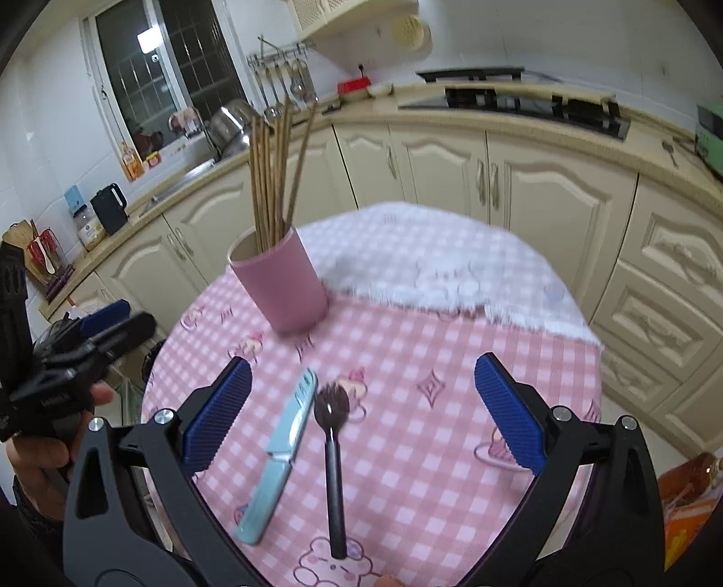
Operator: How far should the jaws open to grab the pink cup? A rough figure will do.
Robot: 0.08 m
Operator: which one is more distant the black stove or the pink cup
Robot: the black stove
